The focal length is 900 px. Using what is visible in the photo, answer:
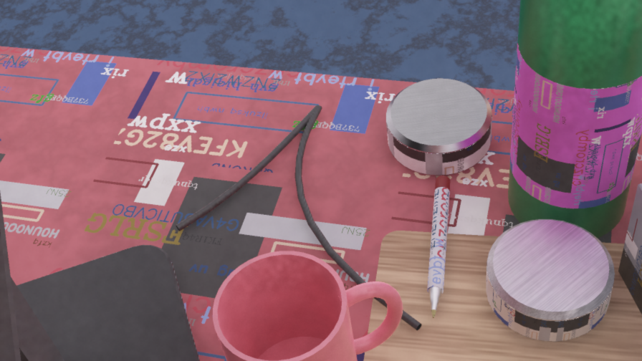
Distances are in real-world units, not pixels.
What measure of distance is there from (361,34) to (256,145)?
152.2cm

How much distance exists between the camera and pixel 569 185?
0.617 metres

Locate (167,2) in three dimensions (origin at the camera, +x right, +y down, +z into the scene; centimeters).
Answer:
(-41.6, -48.2, 242.6)

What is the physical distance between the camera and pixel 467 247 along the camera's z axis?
0.671 m

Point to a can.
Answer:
(439, 127)

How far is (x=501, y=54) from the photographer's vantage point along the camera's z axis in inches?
84.07

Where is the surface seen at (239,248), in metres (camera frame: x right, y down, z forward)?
(-0.063, 0.053, 0.697)

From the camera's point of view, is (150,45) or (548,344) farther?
(150,45)

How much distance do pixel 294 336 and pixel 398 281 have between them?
0.088 meters

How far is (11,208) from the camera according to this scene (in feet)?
2.468

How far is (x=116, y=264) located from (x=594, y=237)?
13.91 inches

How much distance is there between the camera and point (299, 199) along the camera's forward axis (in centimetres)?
71.5

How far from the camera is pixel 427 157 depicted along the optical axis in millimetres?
703

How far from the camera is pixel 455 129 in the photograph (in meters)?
0.706

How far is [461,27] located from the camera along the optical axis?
2218 millimetres

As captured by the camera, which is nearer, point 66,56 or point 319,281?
point 319,281

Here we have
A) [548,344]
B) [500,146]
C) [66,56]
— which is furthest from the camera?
[66,56]

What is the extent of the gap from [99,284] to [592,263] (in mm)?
359

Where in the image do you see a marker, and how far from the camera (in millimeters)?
[438,241], 664 millimeters
